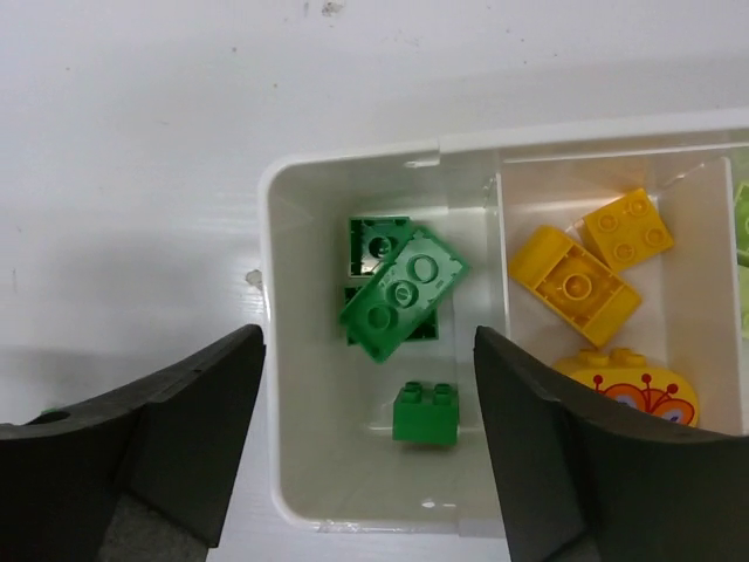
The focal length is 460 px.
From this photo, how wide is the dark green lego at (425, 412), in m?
0.031 metres
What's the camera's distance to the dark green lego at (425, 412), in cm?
22.4 centimetres
